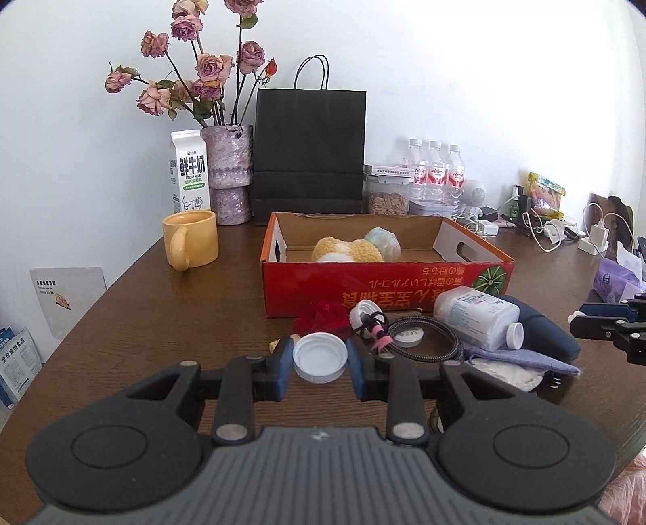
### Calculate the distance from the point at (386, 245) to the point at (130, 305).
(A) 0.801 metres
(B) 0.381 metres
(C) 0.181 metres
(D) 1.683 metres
B

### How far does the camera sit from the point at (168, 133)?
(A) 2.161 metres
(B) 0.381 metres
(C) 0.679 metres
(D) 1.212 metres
C

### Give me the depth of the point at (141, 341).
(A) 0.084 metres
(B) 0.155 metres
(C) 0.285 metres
C

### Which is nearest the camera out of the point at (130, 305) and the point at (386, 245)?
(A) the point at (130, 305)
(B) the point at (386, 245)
A

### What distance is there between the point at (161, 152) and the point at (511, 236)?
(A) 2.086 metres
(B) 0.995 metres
B

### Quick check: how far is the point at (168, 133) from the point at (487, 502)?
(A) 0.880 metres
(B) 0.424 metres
A

